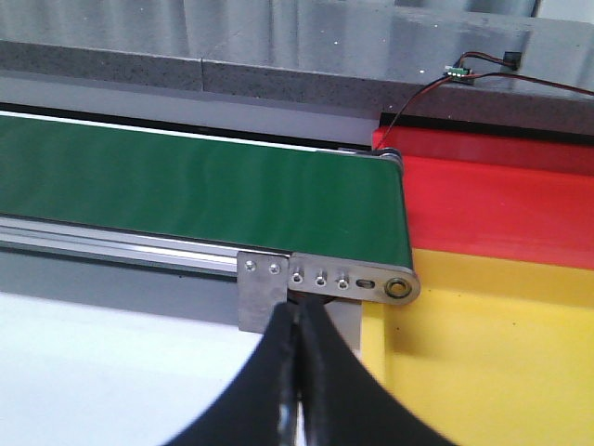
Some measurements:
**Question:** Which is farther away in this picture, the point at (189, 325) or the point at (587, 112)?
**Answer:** the point at (587, 112)

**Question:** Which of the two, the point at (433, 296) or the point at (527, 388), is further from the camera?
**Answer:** the point at (433, 296)

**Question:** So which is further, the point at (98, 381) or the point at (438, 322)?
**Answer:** the point at (438, 322)

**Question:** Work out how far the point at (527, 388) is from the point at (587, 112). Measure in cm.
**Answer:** 35.4cm

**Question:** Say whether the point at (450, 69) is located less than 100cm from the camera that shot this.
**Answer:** yes

